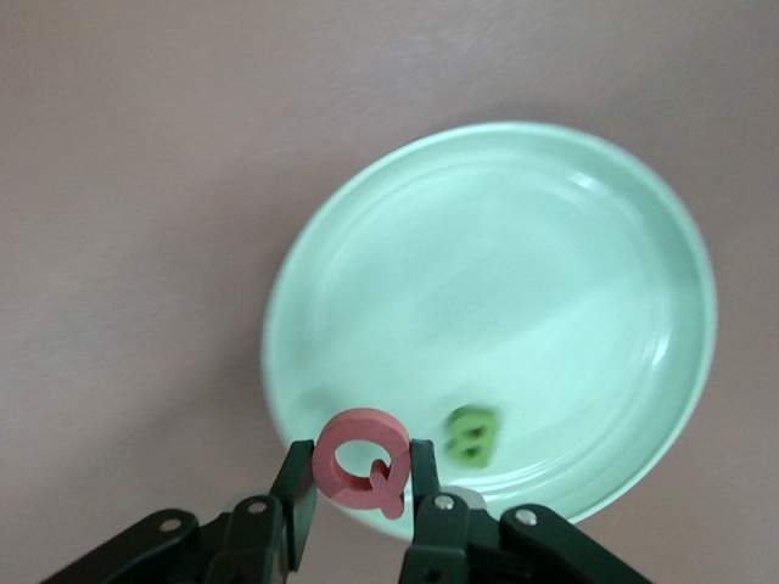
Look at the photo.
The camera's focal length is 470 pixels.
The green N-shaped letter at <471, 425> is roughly 23mm across.
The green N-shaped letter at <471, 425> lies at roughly 236mm from the camera.
